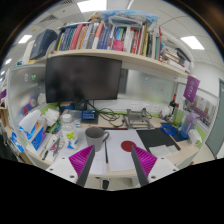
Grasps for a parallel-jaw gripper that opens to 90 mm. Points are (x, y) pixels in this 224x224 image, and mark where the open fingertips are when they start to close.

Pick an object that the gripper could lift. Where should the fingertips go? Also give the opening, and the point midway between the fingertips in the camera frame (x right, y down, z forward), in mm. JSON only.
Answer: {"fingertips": [[60, 123], [74, 122]], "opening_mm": 64, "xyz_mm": [-184, 46, 323]}

